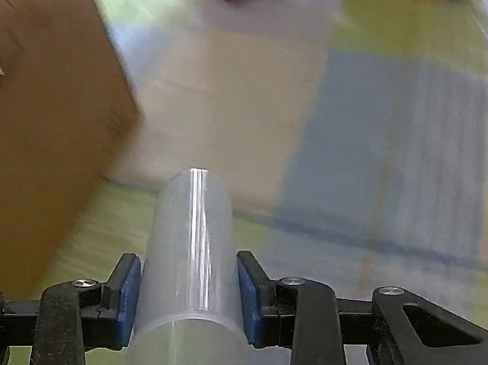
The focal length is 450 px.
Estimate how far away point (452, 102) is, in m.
0.313
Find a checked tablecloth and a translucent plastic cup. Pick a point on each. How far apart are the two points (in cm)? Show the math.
Checked tablecloth: pixel (398, 130), depth ≈ 31.0 cm
Translucent plastic cup: pixel (191, 268), depth ≈ 11.3 cm
Difference in the image plane ≈ 16.5 cm
Depth difference = 31.0 - 11.3 = 19.7 cm
Distance = sqrt(difference in the image plane^2 + depth difference^2) = sqrt(16.5^2 + 19.7^2) = 25.7 cm
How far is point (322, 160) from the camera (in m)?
0.311
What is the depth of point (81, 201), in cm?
32.0
